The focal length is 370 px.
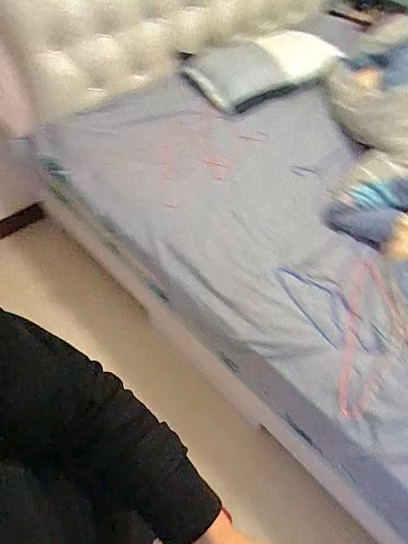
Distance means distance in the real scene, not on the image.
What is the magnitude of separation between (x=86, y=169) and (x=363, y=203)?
3.044ft

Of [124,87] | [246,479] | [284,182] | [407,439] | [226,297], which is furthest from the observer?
[124,87]

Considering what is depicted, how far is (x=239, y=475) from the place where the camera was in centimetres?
122.3

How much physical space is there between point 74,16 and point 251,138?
730 millimetres

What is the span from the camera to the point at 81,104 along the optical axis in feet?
5.23

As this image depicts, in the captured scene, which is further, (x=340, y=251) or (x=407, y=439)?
(x=340, y=251)

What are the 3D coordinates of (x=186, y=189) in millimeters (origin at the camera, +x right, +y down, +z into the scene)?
(-53, -261, 1282)

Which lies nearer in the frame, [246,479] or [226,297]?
[226,297]

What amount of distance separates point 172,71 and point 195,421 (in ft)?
4.53

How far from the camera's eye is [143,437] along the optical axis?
0.33 meters

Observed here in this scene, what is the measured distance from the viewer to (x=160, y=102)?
1493 mm

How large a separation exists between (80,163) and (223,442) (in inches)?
43.47

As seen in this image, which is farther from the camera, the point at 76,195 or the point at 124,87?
the point at 124,87

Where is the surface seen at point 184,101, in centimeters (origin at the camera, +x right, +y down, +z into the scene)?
(-6.6, -63.3, 152.3)

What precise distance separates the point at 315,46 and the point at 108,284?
1.31 meters

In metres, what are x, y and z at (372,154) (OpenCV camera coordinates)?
(0.549, -0.370, 1.230)

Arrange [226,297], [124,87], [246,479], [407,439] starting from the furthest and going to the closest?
[124,87], [246,479], [226,297], [407,439]

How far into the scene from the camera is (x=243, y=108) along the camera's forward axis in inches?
61.58

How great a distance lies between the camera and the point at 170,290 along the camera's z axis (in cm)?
121.6

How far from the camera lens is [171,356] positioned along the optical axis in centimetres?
143.2

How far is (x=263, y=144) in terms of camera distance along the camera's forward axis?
4.856ft

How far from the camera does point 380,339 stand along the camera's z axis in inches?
35.66

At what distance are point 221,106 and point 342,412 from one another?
122.7 centimetres
